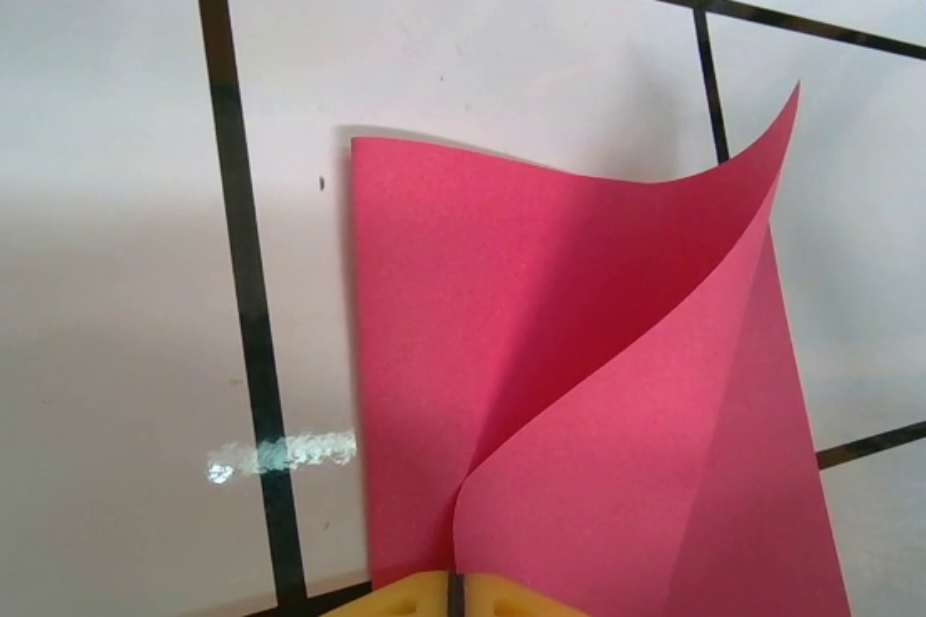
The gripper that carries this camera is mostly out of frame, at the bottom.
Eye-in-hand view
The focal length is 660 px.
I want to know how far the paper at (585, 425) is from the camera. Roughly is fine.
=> Approximately 107 millimetres.
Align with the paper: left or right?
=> The paper? right.
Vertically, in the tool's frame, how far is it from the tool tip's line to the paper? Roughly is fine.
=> Offset is 16 millimetres up.
